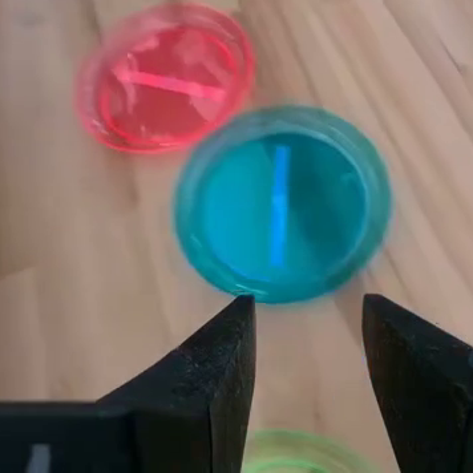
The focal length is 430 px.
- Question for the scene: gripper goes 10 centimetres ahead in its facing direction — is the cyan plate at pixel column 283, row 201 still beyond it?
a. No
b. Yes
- b. Yes
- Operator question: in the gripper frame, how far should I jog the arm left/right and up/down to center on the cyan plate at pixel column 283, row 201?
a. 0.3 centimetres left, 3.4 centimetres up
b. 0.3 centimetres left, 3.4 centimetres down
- b. 0.3 centimetres left, 3.4 centimetres down
